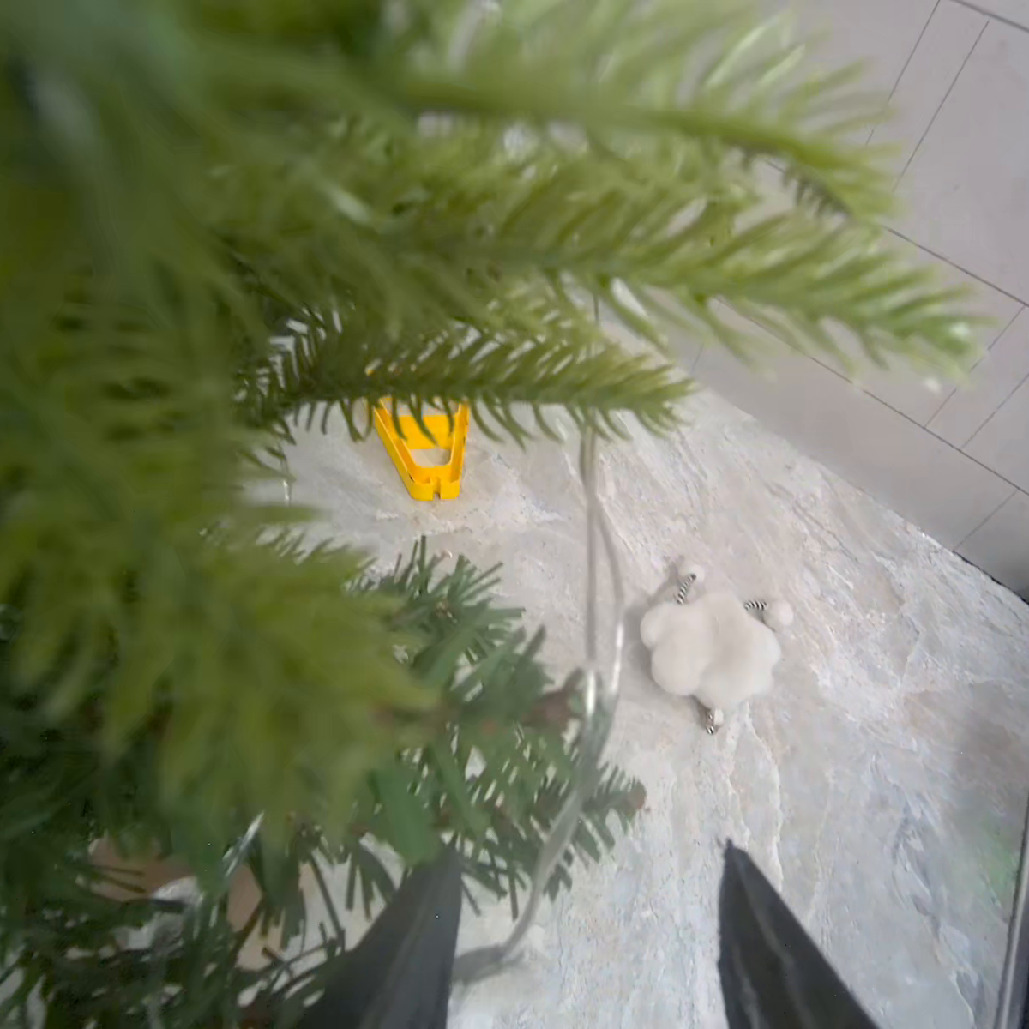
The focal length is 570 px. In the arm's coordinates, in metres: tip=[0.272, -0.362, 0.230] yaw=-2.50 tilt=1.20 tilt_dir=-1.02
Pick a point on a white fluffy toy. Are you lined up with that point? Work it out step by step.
White fluffy toy: at (713, 645)
Where the gripper would land if lowered straight down: (479, 1002)
Error right in the picture ~ 0.125 m
Error up in the picture ~ 0.170 m
Picture right, in the arm's axes = (cos(yaw), sin(yaw)) = (cos(-2.50), sin(-2.50)) = (-0.801, -0.598)
Picture up, in the arm's axes = (-sin(yaw), cos(yaw)) = (0.598, -0.801)
Move = error right * picture right + error up * picture up = 0.125 * (-0.801, -0.598) + 0.170 * (0.598, -0.801) = (0.002, -0.211) m
Target = tip + move = (0.272, -0.362) + (0.002, -0.211) = (0.274, -0.573) m
Length of the move = sqrt(0.002**2 + (-0.211)**2) = 0.211 m
Lined up (within 0.02 m)? 0.211 >= 0.02, so no
